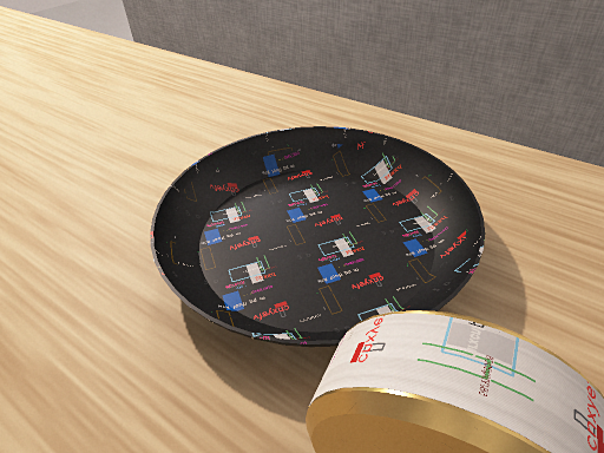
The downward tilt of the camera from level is 41 degrees.
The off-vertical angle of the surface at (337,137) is 32 degrees.
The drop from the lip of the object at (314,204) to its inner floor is 23 millimeters.
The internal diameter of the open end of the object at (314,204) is 182 millimeters.
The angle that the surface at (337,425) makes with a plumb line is 0 degrees.
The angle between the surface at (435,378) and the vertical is 78 degrees.
